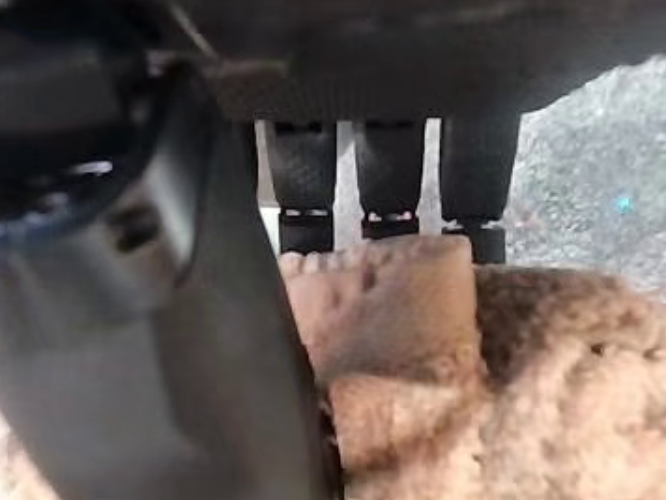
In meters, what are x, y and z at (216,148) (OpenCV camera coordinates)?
(-0.013, -0.012, 0.065)

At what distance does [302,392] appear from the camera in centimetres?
8.4

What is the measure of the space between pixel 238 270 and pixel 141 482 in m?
0.029

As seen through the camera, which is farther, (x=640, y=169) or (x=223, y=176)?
(x=640, y=169)

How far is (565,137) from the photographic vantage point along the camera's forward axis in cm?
51.4

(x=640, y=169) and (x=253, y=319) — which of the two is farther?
(x=640, y=169)

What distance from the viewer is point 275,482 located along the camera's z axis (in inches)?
3.11

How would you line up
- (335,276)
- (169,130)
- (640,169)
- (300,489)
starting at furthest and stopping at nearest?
(640,169) → (335,276) → (300,489) → (169,130)

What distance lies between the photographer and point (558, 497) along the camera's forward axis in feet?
0.275

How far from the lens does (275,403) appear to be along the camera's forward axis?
0.077 metres

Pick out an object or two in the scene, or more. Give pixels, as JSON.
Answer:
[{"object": "cloth", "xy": [543, 446]}]

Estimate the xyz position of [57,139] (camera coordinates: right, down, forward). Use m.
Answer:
(-0.028, -0.011, 0.058)

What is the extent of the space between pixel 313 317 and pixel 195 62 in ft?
0.222

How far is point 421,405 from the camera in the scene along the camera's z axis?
9.1 centimetres

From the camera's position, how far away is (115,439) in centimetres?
6.5

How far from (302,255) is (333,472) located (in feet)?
0.209

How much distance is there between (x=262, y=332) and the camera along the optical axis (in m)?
0.074
